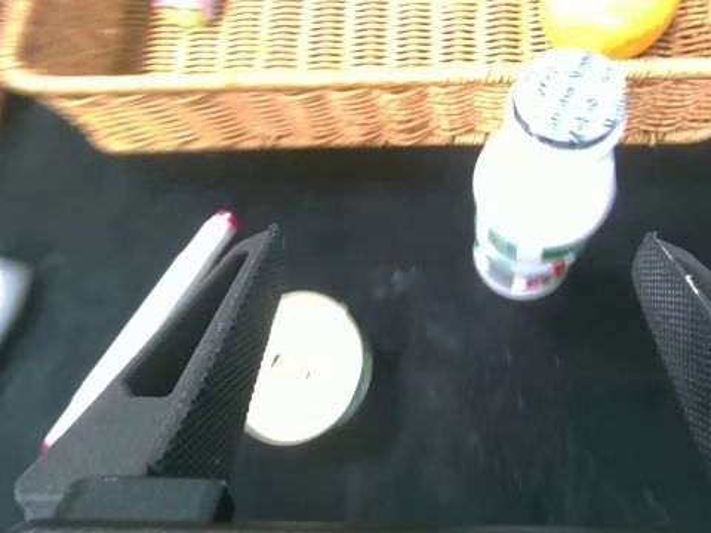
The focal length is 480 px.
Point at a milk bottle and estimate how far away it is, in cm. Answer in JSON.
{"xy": [545, 163], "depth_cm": 14.1}
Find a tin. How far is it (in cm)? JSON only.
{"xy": [302, 388], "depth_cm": 22.5}
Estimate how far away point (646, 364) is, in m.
0.24
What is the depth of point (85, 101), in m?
0.26
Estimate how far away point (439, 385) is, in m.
0.25
